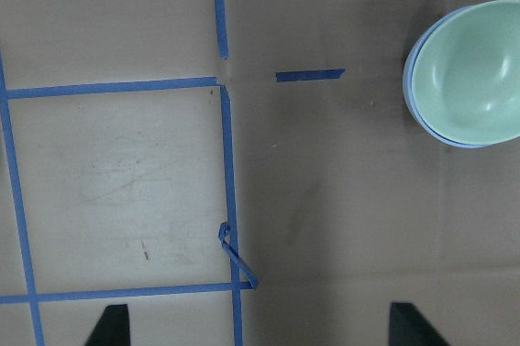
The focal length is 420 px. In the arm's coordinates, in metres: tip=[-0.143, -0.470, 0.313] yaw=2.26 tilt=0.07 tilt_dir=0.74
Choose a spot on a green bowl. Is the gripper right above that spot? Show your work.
Green bowl: at (466, 75)
Spot straight below the gripper: (239, 156)
Offset right in the picture ≈ 0.237 m
Offset up in the picture ≈ 0.087 m
Picture right, in the arm's axes = (cos(yaw), sin(yaw)) = (cos(2.26), sin(2.26)) = (-0.636, 0.772)
Picture up, in the arm's axes = (-sin(yaw), cos(yaw)) = (-0.772, -0.636)
Move = offset right × picture right + offset up × picture up = 0.237 × (-0.636, 0.772) + 0.087 × (-0.772, -0.636) = (-0.218, 0.128) m
Target = tip + move = (-0.143, -0.470) + (-0.218, 0.128) = (-0.361, -0.342) m
Distance to move = √((-0.218)² + 0.128²) = 0.253 m
Lined up (within 0.02 m)? 0.253 ≥ 0.02, so no
